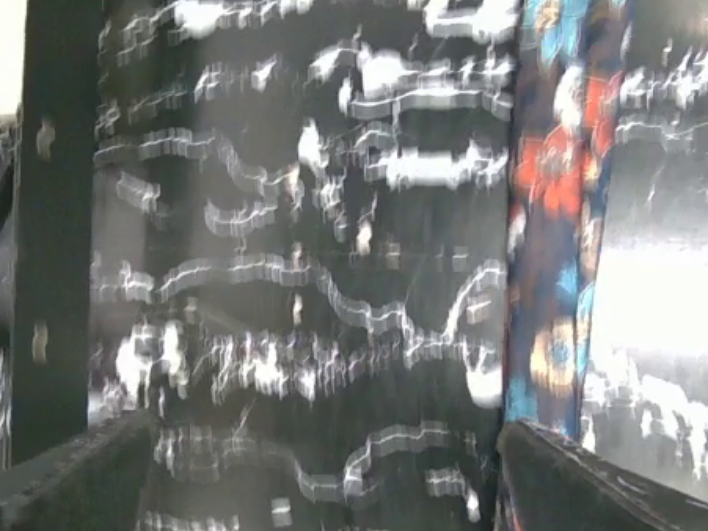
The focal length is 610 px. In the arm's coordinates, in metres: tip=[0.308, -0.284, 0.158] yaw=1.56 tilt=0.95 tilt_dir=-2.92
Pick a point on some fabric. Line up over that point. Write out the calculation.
Fabric: pixel (576, 13)
Spot straight below the gripper: (426, 409)
Offset right in the picture ≈ 0.067 m
Offset up in the picture ≈ 0.172 m
Picture right, in the arm's axes = (cos(yaw), sin(yaw)) = (cos(1.56), sin(1.56)) = (0.011, 1.000)
Picture up, in the arm's axes = (-sin(yaw), cos(yaw)) = (-1.000, 0.011)
Move = offset right * picture right + offset up * picture up = 0.067 * (0.011, 1.000) + 0.172 * (-1.000, 0.011) = (-0.171, 0.069) m
Goal = tip + move = (0.308, -0.284) + (-0.171, 0.069) = (0.137, -0.215) m
Distance to move = sqrt((-0.171)^2 + 0.069^2) = 0.184 m
Lined up before the move (within 0.02 m)? 0.184 >= 0.02, so no
